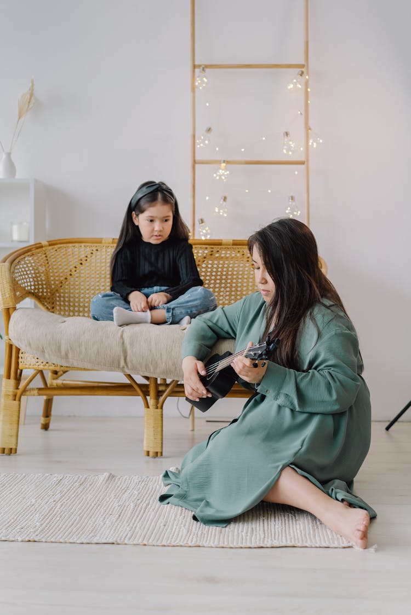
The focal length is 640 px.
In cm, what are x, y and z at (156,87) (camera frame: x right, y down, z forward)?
(-21, -95, 275)

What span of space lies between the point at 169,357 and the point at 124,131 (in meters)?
1.32

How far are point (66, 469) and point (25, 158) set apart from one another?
59.3 inches

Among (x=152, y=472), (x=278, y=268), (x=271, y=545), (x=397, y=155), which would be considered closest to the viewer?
(x=271, y=545)

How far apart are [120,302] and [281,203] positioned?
931 millimetres

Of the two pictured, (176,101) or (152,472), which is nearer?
(152,472)

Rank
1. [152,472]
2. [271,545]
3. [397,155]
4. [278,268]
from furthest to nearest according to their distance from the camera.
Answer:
1. [397,155]
2. [152,472]
3. [278,268]
4. [271,545]

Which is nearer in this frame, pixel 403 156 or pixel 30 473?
pixel 30 473

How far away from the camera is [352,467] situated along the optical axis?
1.50 metres

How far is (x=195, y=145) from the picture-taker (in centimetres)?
273

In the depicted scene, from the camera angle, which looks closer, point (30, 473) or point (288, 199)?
point (30, 473)

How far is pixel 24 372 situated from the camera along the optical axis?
267cm

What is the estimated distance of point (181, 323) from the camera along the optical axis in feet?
6.88

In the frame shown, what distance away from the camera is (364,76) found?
8.91 feet

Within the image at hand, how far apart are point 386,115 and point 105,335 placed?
5.33 ft

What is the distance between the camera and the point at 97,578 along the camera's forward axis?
1.10 m

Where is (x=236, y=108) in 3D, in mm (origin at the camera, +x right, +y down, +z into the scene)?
(133, -854, 2742)

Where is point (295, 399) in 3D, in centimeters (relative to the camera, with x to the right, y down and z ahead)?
(20, 20, 138)

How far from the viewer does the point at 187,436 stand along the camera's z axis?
2.37 meters

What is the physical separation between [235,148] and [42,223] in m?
0.89

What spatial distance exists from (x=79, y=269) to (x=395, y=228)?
134cm

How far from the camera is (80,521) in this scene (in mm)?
1375

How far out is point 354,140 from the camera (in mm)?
2721
